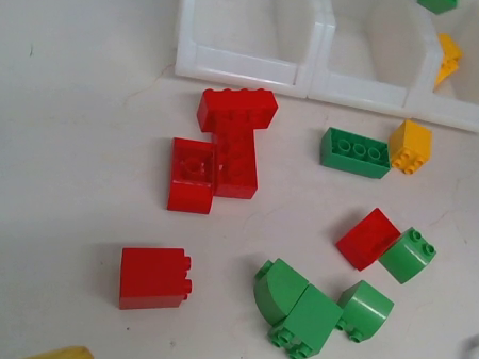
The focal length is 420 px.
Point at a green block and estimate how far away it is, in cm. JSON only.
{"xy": [348, 152], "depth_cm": 39.1}
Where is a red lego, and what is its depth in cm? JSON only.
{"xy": [154, 281], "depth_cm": 25.9}
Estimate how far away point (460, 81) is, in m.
0.53
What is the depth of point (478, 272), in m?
0.41
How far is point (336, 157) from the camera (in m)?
0.38
